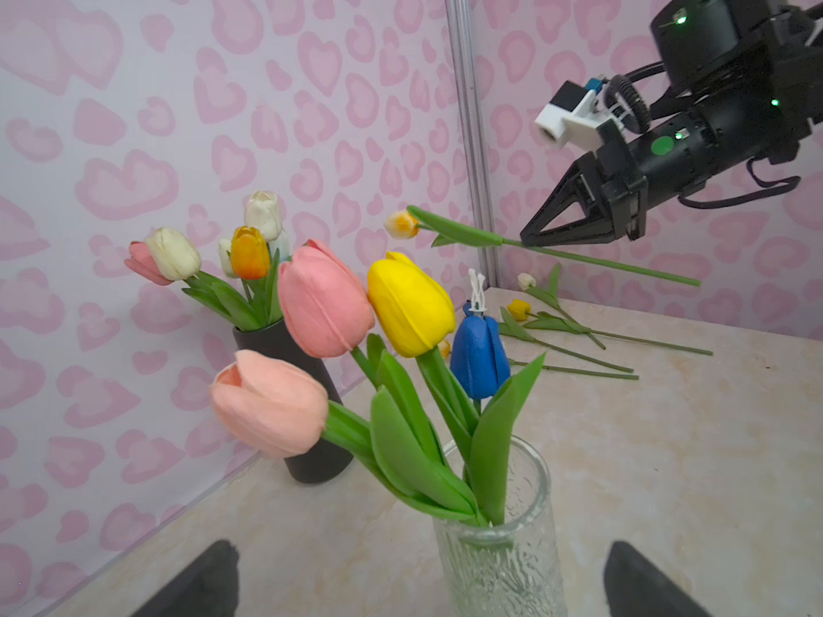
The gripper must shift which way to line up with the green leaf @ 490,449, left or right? right
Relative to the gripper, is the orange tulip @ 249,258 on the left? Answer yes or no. yes
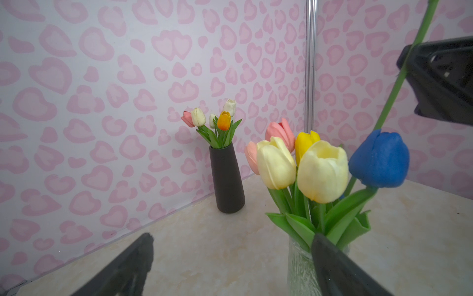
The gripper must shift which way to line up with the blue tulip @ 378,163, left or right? right
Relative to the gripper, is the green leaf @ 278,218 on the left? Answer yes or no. no
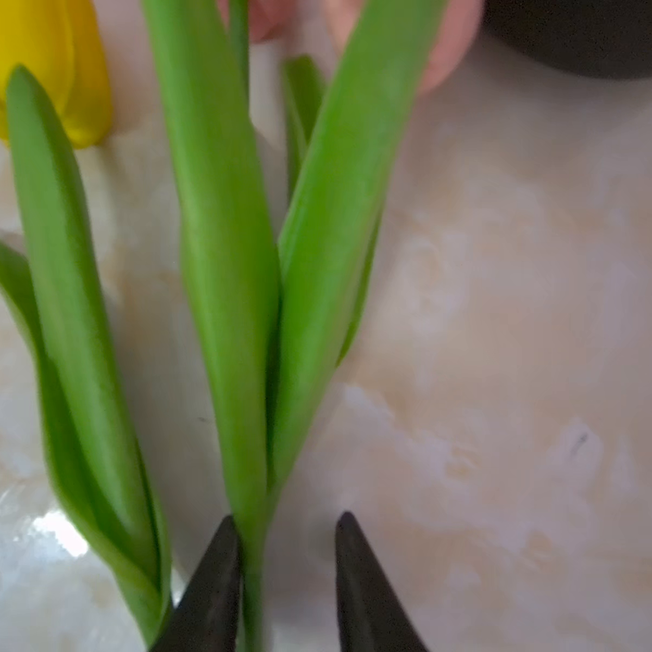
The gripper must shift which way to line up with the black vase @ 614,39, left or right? right
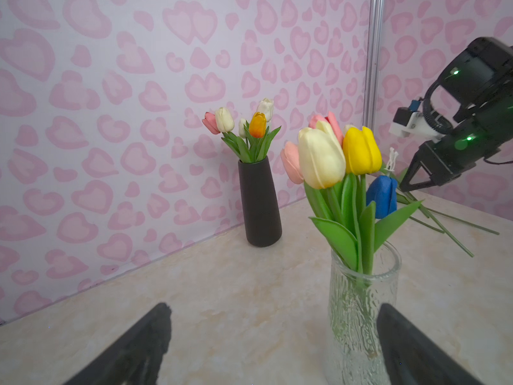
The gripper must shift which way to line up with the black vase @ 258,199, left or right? left
